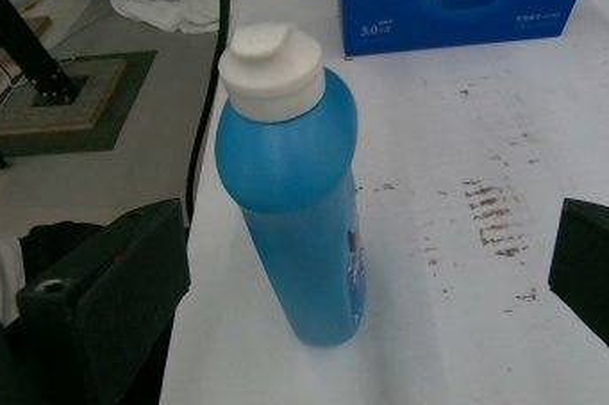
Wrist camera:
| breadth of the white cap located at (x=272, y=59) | 3.0 centimetres |
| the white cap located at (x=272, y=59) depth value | 10.9 centimetres |
